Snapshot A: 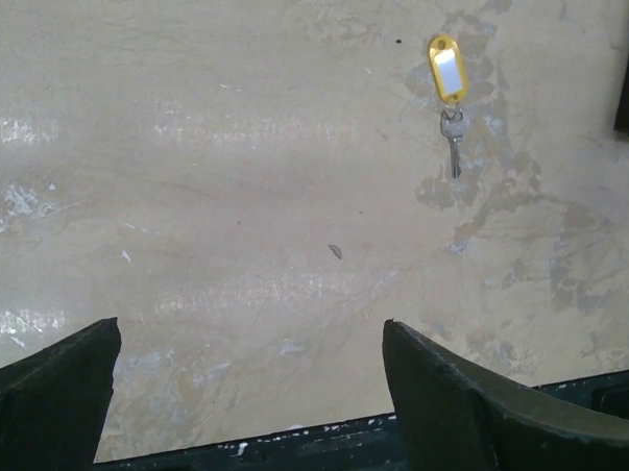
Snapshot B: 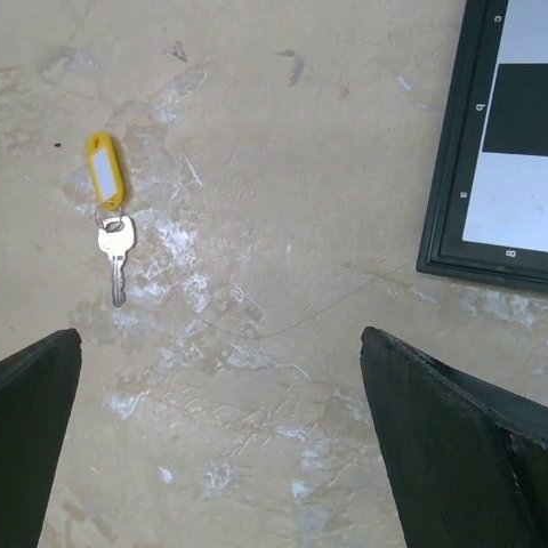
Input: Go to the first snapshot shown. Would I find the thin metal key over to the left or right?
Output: Right
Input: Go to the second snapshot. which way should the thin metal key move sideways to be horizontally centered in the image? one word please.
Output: Right
